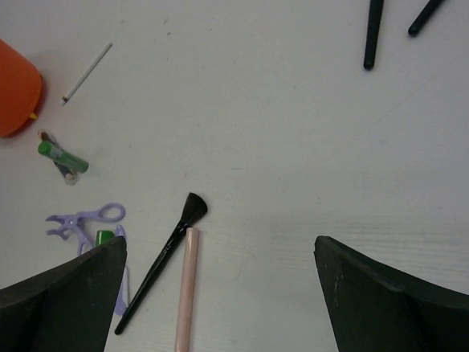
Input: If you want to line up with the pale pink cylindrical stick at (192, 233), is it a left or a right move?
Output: left
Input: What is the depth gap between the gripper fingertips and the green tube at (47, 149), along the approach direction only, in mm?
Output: 219 millimetres
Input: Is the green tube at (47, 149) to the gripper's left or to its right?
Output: left
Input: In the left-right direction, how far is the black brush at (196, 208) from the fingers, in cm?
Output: left 2.5 centimetres
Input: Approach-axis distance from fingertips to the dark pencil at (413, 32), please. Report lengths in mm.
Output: 247 millimetres
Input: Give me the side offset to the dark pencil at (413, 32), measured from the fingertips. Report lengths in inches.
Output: right 7.7 inches
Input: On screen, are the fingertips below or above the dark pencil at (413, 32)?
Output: below
